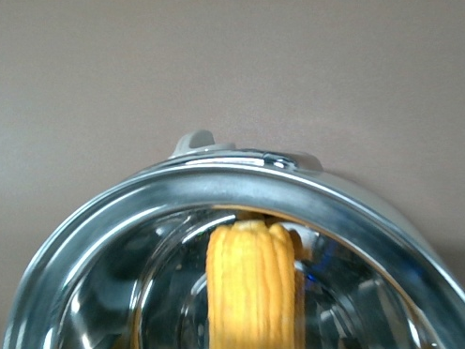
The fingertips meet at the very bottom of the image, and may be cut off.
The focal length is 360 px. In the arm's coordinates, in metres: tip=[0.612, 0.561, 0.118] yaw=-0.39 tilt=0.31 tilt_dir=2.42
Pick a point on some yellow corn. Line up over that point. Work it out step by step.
Yellow corn: pixel (252, 315)
Going straight down, the gripper lands at: (236, 344)
Error right in the image ≈ 0.008 m
Error up in the image ≈ 0.013 m
Image right, in the arm's axes = (cos(yaw), sin(yaw)) = (cos(-0.39), sin(-0.39)) = (0.925, -0.380)
Image up, in the arm's axes = (-sin(yaw), cos(yaw)) = (0.380, 0.925)
Move = error right × image right + error up × image up = 0.008 × (0.925, -0.380) + 0.013 × (0.380, 0.925) = (0.012, 0.009) m
Target = tip + move = (0.612, 0.561) + (0.012, 0.009) = (0.624, 0.570) m
Length of the move = √(0.012² + 0.009²) = 0.015 m
Lined up to begin with (within 0.02 m)? 0.015 < 0.02, so yes
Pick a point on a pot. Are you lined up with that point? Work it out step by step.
Pot: pixel (238, 178)
Going straight down, the gripper lands at: (236, 344)
Error right in the image ≈ 0.009 m
Error up in the image ≈ 0.074 m
Image right, in the arm's axes = (cos(yaw), sin(yaw)) = (cos(-0.39), sin(-0.39)) = (0.925, -0.380)
Image up, in the arm's axes = (-sin(yaw), cos(yaw)) = (0.380, 0.925)
Move = error right × image right + error up × image up = 0.009 × (0.925, -0.380) + 0.074 × (0.380, 0.925) = (0.036, 0.065) m
Target = tip + move = (0.612, 0.561) + (0.036, 0.065) = (0.648, 0.626) m
Length of the move = √(0.036² + 0.065²) = 0.074 m
Lined up (within 0.02 m)? 0.074 ≥ 0.02, so no
